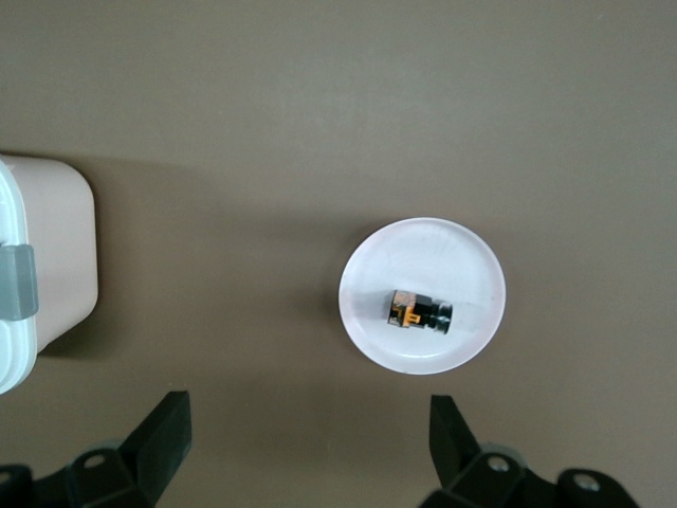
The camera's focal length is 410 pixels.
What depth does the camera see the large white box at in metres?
0.372 metres
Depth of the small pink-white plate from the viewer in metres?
0.465 metres
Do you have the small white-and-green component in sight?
no
